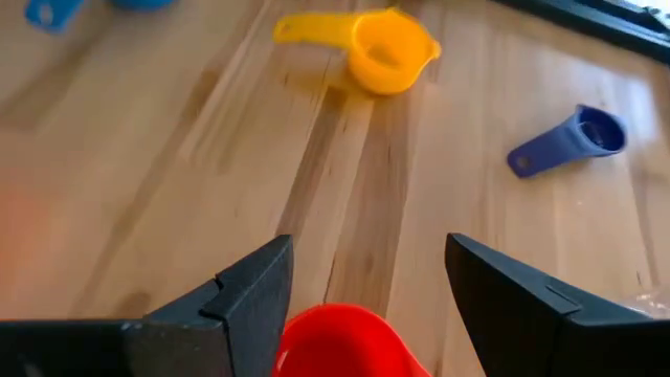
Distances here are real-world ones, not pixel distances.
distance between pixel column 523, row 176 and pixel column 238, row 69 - 27.1 centimeters
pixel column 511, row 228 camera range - 28.1 centimeters
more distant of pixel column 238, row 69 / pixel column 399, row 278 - pixel column 238, row 69
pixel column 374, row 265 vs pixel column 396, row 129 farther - pixel column 396, row 129
